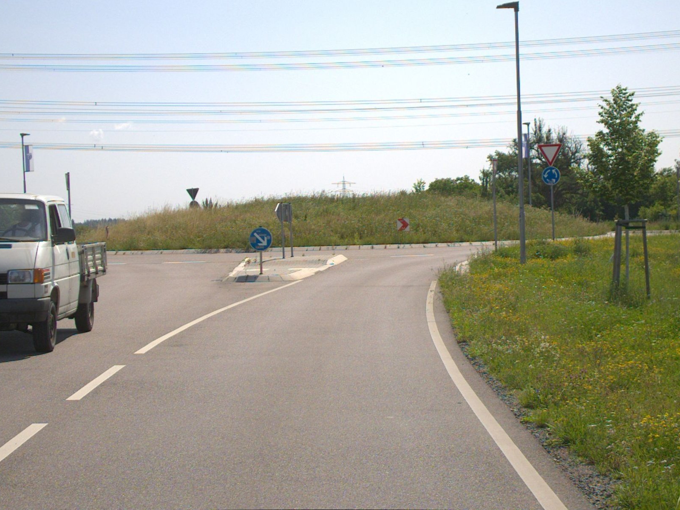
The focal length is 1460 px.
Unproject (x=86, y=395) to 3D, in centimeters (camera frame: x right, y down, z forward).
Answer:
(-226, 124, 1291)

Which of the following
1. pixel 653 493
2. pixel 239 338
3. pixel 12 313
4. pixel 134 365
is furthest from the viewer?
pixel 239 338

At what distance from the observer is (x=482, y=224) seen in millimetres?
60192

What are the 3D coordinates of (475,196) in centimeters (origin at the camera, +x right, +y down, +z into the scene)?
(628, -269, 6762)

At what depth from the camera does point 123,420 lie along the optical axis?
11247 millimetres

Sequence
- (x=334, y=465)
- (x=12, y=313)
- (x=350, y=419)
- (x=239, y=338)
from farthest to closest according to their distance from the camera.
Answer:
1. (x=239, y=338)
2. (x=12, y=313)
3. (x=350, y=419)
4. (x=334, y=465)

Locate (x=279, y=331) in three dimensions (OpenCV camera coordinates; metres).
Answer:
(-0.83, 1.05, 20.15)

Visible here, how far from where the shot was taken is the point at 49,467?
9128 mm

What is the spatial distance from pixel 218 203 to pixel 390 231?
53.8 ft

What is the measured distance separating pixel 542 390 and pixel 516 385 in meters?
1.35

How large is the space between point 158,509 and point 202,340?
10769mm

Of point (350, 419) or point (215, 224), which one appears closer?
point (350, 419)

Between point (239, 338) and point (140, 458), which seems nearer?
point (140, 458)

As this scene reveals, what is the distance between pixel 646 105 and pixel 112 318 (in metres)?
13.6

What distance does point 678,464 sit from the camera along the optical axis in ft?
28.5

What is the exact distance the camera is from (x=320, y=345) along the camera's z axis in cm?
1784

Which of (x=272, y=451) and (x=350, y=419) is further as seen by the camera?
(x=350, y=419)

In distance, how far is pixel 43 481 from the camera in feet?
28.2

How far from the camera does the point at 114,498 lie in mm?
8004

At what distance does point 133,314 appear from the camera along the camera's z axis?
951 inches

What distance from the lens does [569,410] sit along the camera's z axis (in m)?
10.7

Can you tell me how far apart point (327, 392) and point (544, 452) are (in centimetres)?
377

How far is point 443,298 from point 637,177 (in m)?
5.43
